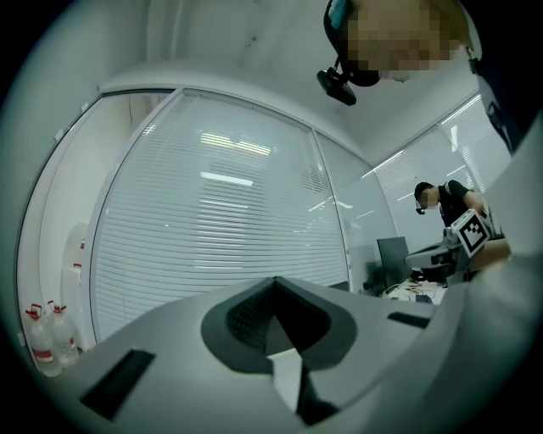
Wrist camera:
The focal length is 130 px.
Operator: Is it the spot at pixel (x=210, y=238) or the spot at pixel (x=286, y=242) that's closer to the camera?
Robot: spot at pixel (x=210, y=238)
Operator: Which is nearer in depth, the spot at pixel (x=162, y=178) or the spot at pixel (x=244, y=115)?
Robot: spot at pixel (x=162, y=178)
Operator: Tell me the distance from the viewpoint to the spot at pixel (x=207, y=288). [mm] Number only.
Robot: 379
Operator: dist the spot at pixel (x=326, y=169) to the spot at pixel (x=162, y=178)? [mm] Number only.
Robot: 1041
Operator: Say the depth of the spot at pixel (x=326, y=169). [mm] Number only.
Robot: 931
